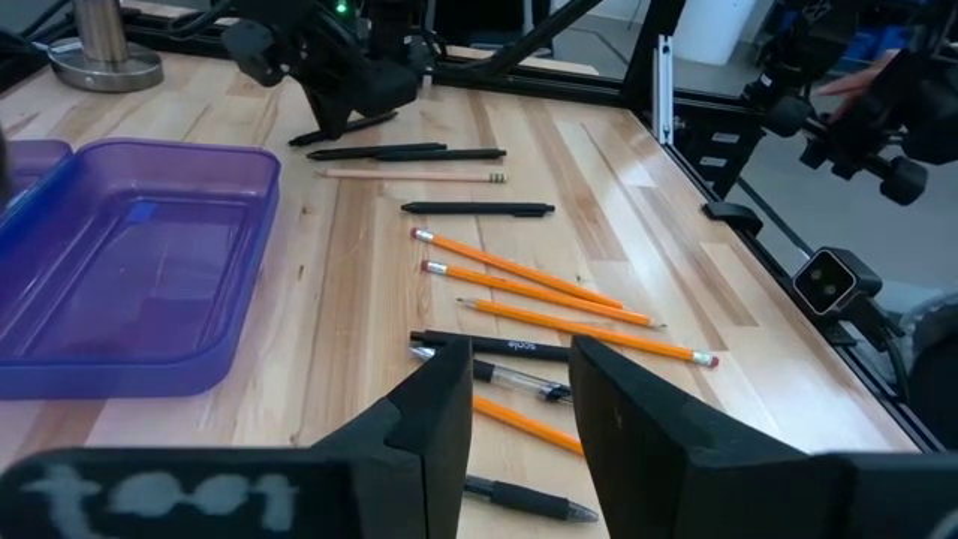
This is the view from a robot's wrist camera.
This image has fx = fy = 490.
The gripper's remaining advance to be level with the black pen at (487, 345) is 183 mm.
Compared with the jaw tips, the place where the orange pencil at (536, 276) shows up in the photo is higher.
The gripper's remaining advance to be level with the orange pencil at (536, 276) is 262 mm.
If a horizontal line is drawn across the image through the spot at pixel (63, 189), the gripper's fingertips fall below it.
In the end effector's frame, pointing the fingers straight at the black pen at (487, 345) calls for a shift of 8 mm left and 94 mm down.
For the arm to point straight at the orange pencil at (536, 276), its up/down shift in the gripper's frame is 76 mm down.
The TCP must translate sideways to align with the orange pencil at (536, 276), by 31 mm right.
